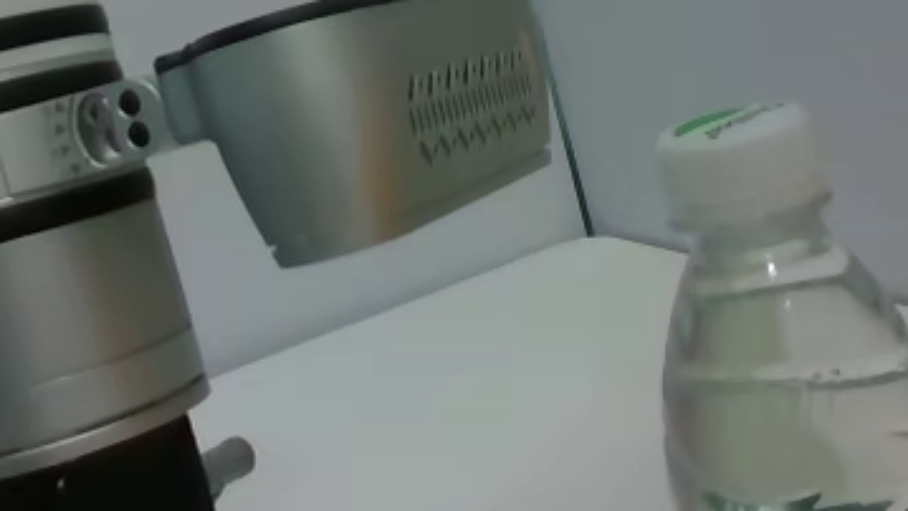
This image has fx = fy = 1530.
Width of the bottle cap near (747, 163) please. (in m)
0.031 meters
